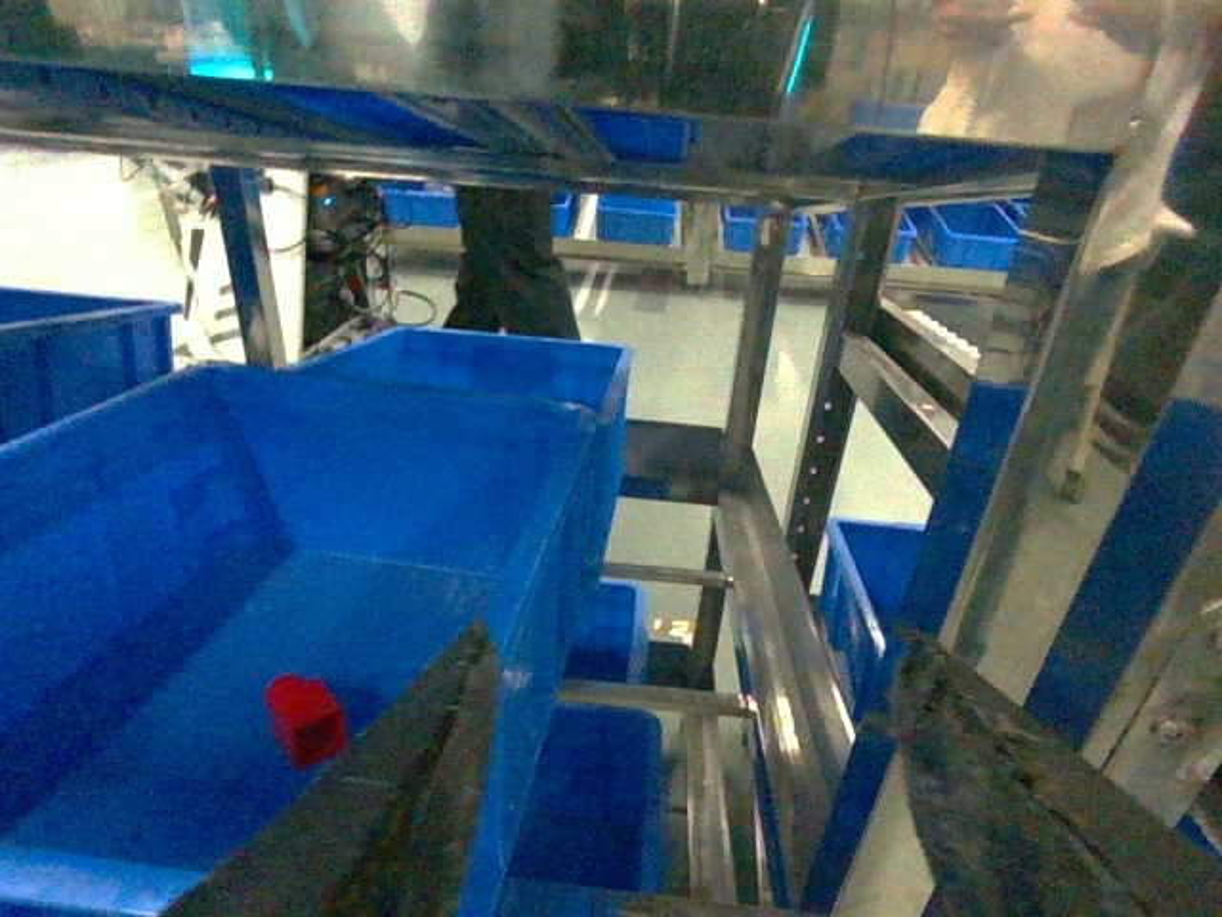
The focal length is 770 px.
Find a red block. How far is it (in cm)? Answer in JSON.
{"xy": [308, 715], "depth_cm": 44.9}
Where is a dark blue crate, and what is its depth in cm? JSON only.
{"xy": [863, 619], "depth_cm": 100.9}
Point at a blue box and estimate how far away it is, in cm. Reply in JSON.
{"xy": [73, 352], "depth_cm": 89.5}
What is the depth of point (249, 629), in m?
0.566
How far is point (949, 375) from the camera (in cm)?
69.6
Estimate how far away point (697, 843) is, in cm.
93.7
